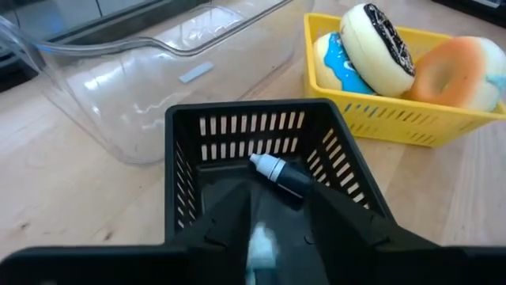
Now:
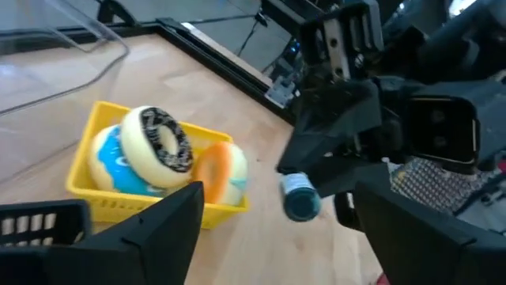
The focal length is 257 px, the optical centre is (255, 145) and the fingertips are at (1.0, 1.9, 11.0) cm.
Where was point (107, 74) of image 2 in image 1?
out of view
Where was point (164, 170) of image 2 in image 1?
[398, 71]
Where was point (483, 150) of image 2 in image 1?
out of view
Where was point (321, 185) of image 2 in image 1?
out of view
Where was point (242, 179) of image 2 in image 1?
[501, 76]
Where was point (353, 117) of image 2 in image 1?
out of view
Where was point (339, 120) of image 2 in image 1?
out of view
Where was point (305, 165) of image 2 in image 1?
out of view
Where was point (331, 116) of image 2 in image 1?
out of view
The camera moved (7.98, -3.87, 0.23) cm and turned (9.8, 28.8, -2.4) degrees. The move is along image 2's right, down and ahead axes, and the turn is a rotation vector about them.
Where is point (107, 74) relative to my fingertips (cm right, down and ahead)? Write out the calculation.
In image 1: out of view, so can't triangulate
Depth ≈ 23.6 cm
Right of the camera = (x − centre x) × depth ÷ focal length = (107 − 255) × 23.6 ÷ 257 = -13.6 cm
Down from the camera = (y − centre y) × depth ÷ focal length = (74 − 145) × 23.6 ÷ 257 = -6.5 cm
Offset = (right, down, depth) − fingertips = (-13.6, -6.5, 23.6) − (1.0, 1.9, 11.0) = (-14.6, -8.4, 12.6) cm
Is that point where the fingertips would close? no
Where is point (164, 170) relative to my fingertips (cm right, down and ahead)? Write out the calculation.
In image 1: (398, 71)
Lens distortion: small
With the camera's turn undone = (398, 71) rotated by (-9.8, -28.8, 2.4) degrees = (256, 126)
Parallax in x = 256 − 164 = 92 px
Pixels from centre = 256 − 255 = 1 px
Depth = (focal length × move right − pixels from centre × move ahead) ÷ parallax = (257 × 7.98 − 1 × 0.23) ÷ 92 = (2050.86 − 0.23) ÷ 92 = 2050.63 ÷ 92 = 22.3 cm
Right of the camera = (x − centre x) × depth ÷ focal length = (164 − 255) × 22.3 ÷ 257 = -7.9 cm
Down from the camera = (y − centre y) × depth ÷ focal length = (170 − 145) × 22.3 ÷ 257 = 2.2 cm
Offset = (right, down, depth) − fingertips = (-7.9, 2.2, 22.3) − (1.0, 1.9, 11.0) = (-8.9, 0.3, 11.3) cm
Is that point where the fingertips would close? no
